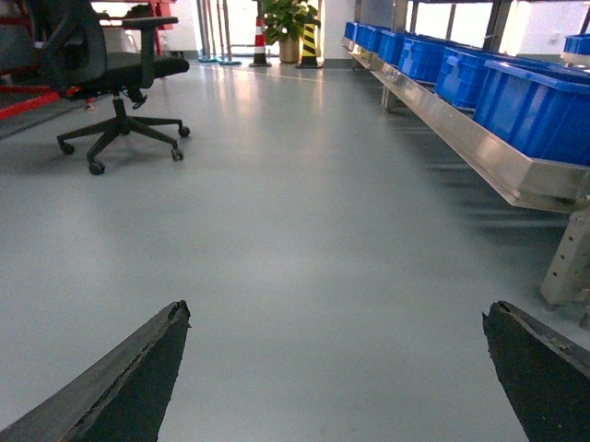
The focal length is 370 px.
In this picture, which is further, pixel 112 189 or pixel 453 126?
pixel 112 189

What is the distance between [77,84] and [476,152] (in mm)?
1559

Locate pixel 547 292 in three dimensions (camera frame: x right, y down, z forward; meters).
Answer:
(0.610, 0.158, 0.906)

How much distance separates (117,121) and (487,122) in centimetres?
161.9

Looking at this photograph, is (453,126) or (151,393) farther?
(453,126)

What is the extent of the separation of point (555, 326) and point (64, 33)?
74.39 inches

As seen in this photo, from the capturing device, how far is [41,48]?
4.706 feet

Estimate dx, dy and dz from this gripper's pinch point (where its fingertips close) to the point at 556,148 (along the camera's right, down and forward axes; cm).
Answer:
(54.8, -19.8, 69.6)

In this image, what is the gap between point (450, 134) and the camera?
1.132m

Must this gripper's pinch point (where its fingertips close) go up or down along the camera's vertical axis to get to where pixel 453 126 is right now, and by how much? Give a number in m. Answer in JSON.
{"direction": "up", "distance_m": 0.334}

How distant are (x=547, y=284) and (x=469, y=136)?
1.417ft

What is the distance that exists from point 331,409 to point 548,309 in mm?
613

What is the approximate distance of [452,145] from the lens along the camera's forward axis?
43.87 inches

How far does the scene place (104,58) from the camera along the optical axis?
4.853 feet

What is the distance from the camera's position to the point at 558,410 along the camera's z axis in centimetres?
7.5

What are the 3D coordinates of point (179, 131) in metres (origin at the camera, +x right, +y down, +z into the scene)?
(-0.684, -0.549, 2.058)

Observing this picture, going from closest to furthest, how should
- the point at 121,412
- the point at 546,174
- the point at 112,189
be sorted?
the point at 121,412
the point at 546,174
the point at 112,189

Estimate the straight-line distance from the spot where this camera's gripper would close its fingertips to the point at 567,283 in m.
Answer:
0.979

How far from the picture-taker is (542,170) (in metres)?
0.771

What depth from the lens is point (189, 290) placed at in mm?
968

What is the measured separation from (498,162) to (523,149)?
60mm

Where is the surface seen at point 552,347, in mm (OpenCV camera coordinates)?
(53, 25, 76)

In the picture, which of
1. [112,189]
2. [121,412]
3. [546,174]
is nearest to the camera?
[121,412]

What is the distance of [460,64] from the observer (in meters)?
1.204

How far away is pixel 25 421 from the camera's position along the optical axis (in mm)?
63

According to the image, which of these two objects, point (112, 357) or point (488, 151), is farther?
point (488, 151)

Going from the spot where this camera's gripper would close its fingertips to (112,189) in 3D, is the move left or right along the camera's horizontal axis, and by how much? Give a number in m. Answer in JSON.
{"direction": "left", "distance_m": 0.778}
